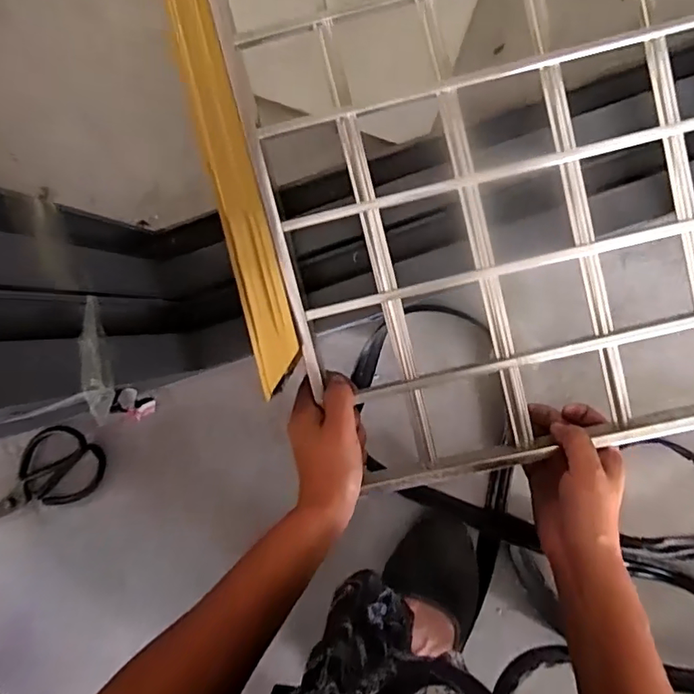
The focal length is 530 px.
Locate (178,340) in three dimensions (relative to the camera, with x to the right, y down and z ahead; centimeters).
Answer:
(-13.7, -1.0, 46.3)

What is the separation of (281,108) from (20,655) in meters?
0.629

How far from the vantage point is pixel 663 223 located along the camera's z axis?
1.312 ft

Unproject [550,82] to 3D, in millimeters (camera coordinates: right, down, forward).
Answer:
(162, -211, 380)

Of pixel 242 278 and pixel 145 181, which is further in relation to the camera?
pixel 145 181

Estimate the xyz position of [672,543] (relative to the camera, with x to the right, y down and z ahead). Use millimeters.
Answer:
(323, 190, 519)

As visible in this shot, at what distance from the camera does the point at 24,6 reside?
0.541 m

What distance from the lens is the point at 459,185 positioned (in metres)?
0.414

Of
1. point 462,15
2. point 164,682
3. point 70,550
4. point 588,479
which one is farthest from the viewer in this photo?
point 70,550

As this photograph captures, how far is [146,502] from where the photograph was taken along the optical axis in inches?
24.22

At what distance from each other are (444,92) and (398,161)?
0.075 m

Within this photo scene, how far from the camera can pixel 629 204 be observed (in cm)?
41.1

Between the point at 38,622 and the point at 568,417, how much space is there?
58.9 centimetres

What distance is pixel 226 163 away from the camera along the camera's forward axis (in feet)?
1.420

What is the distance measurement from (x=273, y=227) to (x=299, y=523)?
230 millimetres

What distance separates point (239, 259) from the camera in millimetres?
437

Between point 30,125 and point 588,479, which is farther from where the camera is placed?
point 30,125

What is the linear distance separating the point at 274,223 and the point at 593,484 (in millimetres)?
325

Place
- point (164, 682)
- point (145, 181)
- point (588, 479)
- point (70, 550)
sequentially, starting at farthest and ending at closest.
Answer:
1. point (70, 550)
2. point (145, 181)
3. point (588, 479)
4. point (164, 682)

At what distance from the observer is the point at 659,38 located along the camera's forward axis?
362 mm

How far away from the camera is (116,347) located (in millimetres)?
383

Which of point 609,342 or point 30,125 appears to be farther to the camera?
point 30,125

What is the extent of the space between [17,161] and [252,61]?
0.308m
